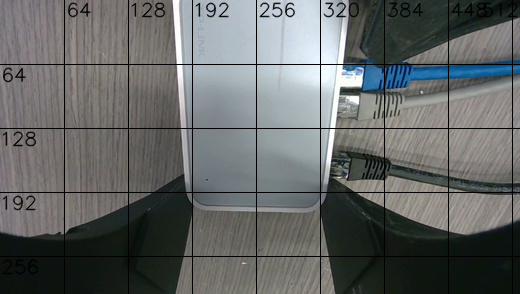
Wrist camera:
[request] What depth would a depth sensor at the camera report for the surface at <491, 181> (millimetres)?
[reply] 153 mm.
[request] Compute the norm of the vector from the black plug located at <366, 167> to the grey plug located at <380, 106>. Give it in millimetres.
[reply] 31 mm.
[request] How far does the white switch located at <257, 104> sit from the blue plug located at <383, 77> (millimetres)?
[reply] 58 mm.
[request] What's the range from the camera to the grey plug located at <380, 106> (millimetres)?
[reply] 124 mm.
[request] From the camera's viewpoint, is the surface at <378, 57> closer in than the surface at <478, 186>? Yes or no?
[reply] Yes.
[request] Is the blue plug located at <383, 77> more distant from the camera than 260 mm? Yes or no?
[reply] No.
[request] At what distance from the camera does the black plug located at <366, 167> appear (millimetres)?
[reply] 134 mm.
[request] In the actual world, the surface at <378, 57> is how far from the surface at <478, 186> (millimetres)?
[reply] 99 mm.
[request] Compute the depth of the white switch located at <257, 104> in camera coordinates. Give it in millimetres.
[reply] 115 mm.
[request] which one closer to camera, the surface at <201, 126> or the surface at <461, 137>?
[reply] The surface at <201, 126>.
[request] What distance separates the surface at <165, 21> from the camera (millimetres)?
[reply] 124 mm.
